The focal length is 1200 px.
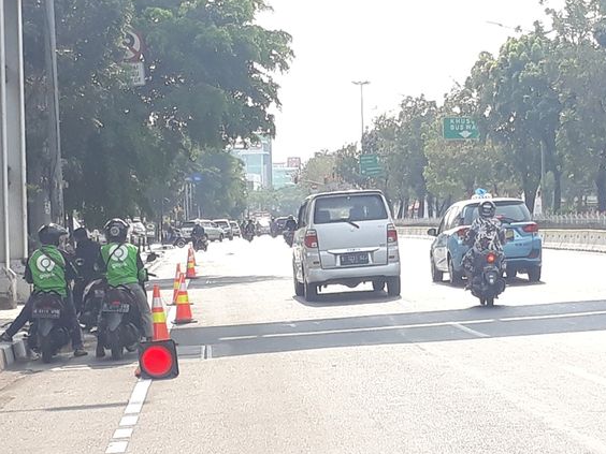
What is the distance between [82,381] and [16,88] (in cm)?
1213

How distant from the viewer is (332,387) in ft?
37.8

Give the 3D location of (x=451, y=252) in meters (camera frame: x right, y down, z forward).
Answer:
(3.13, 0.54, 25.19)

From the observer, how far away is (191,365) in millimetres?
14092

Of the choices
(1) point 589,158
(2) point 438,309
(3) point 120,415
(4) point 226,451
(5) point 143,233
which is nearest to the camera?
(4) point 226,451

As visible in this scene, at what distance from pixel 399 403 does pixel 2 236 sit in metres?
14.1

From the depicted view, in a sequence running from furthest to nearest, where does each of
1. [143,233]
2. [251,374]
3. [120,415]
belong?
1. [143,233]
2. [251,374]
3. [120,415]

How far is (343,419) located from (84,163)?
76.8 ft

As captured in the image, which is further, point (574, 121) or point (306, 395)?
point (574, 121)

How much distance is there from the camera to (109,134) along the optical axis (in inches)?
1258

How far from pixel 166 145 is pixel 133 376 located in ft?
80.0

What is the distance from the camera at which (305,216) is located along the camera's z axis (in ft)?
79.1

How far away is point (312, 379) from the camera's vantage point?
40.1 ft

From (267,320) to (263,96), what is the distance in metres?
19.7

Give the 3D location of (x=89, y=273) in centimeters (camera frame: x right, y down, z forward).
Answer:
(-292, 63, 1644)

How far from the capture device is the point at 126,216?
3430 cm

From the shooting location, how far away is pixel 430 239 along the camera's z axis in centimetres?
7343

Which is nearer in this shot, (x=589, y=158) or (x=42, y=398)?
(x=42, y=398)

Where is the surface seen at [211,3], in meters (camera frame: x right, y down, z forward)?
(-2.97, -7.23, 38.79)

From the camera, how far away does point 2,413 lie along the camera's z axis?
37.0 ft

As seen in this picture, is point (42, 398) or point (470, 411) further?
point (42, 398)

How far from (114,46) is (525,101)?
4430 cm

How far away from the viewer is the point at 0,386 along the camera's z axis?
13.4 meters
